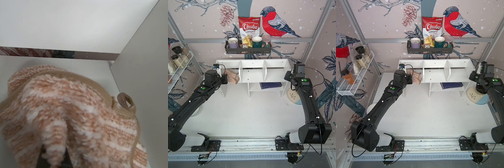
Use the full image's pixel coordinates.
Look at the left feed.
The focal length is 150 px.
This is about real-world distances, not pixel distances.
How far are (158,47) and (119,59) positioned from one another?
5.7 cm

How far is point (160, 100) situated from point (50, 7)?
130 mm

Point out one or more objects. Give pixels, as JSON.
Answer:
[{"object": "cloth", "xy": [66, 114]}]

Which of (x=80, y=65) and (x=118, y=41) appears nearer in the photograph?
(x=118, y=41)

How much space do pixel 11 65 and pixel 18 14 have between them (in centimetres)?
6.9

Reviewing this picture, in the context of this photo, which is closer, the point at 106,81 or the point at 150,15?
the point at 150,15

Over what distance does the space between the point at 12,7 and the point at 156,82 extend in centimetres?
15.0

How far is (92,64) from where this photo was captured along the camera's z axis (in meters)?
0.220

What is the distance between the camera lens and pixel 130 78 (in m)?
0.193

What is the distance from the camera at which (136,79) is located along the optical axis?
0.185 meters

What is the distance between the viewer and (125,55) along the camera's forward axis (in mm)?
197

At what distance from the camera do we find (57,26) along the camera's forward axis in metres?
0.142

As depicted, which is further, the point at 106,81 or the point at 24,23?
the point at 106,81

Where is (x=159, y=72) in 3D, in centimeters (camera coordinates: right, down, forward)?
(6.9, -1.2, 15.7)

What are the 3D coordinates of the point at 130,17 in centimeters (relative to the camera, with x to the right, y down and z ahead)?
(4.8, -6.6, 16.1)

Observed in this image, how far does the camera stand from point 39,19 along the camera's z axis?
0.422 ft

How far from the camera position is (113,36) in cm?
17.7

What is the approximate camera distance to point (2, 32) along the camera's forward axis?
0.422ft
